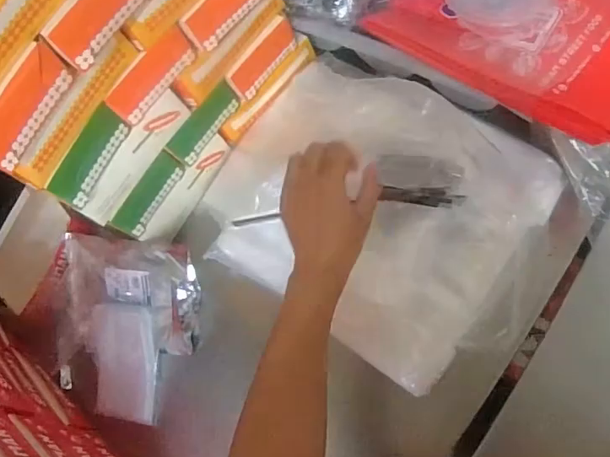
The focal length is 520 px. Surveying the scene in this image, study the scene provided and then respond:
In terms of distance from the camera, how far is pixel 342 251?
1.453 feet

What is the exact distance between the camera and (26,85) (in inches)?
16.09

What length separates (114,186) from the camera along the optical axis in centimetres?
58.7

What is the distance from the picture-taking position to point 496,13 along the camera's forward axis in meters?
0.564

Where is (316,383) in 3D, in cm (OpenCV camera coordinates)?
(0.7, 12.7, 41.6)

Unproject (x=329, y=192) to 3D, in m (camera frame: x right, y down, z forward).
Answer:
(0.020, -0.031, 0.443)

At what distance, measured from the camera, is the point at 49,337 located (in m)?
0.698

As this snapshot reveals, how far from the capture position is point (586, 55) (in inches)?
20.58

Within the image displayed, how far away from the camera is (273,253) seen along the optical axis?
62.0 cm

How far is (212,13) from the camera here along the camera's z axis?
0.541m

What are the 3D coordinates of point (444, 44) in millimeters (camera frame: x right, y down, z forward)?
(160, -223, 584)

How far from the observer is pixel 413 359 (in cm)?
55.3
